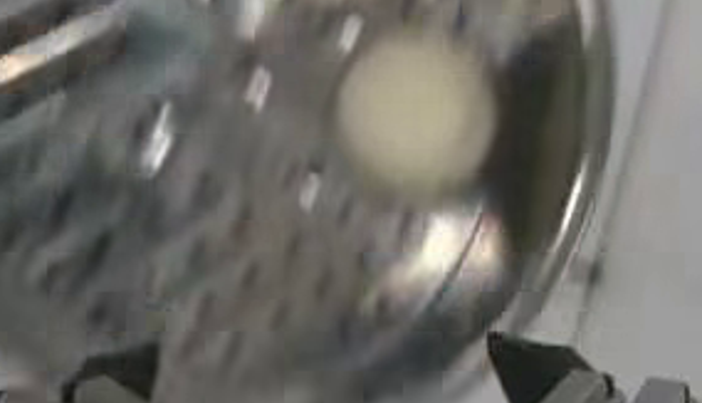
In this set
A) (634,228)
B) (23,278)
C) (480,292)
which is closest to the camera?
(23,278)

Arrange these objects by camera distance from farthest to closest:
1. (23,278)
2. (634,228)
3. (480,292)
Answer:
1. (634,228)
2. (480,292)
3. (23,278)

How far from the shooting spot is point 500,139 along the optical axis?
1.216 feet

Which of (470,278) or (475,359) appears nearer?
(475,359)

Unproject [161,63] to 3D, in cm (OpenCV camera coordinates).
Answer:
(-8.4, -6.1, 35.1)

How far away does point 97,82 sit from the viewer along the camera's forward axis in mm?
339

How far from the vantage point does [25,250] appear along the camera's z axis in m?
0.328

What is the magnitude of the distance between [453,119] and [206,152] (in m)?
0.111

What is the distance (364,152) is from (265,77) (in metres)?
0.057

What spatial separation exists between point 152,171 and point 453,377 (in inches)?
6.01

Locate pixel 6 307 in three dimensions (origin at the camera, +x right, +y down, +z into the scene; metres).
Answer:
(-0.138, 0.042, 0.317)

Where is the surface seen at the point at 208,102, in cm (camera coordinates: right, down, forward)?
(-6.4, -4.4, 36.1)

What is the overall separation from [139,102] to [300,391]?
0.145 meters

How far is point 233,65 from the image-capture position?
0.365 metres

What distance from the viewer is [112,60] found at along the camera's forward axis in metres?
0.342

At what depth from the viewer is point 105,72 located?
34.1cm

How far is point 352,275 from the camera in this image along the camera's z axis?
1.264ft

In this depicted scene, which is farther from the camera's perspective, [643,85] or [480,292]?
[643,85]

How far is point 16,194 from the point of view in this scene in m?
0.325

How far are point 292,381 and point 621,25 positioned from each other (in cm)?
40.9

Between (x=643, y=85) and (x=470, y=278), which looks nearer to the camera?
(x=470, y=278)

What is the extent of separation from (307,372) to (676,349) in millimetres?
295

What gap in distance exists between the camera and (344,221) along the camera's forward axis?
1.261 feet
